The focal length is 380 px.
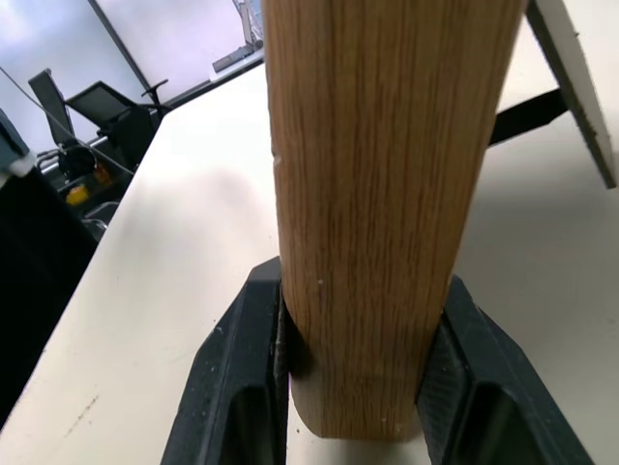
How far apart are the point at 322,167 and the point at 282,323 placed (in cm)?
3.1

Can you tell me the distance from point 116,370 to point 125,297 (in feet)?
0.183

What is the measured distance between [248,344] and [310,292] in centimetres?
1.3

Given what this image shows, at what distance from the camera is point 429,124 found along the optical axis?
5.0cm

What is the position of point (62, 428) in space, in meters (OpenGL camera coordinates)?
(-0.095, -0.077, -0.147)

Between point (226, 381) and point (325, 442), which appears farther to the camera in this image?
point (325, 442)

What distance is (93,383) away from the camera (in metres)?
0.161

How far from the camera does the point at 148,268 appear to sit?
0.223 m

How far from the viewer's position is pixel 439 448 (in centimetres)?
6.5

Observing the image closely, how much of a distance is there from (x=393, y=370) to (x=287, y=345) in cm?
2.0

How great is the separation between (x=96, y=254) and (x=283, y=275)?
0.849 ft

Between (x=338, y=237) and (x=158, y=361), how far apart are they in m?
0.128

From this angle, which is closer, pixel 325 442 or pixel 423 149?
pixel 423 149

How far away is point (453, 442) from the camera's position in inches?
2.42

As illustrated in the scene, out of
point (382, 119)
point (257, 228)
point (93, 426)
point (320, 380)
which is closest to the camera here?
point (382, 119)

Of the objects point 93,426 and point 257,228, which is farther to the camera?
point 257,228

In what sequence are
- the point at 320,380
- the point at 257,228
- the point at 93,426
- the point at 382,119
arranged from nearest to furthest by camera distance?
1. the point at 382,119
2. the point at 320,380
3. the point at 93,426
4. the point at 257,228

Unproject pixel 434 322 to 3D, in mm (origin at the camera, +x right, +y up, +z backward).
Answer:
(22, -15, -64)

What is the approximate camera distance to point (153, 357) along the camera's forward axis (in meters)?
0.158

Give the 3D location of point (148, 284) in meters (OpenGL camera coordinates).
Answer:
(-0.087, -0.029, -0.208)

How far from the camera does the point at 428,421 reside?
70mm

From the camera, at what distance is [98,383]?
0.523ft

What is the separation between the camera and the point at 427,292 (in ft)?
0.198
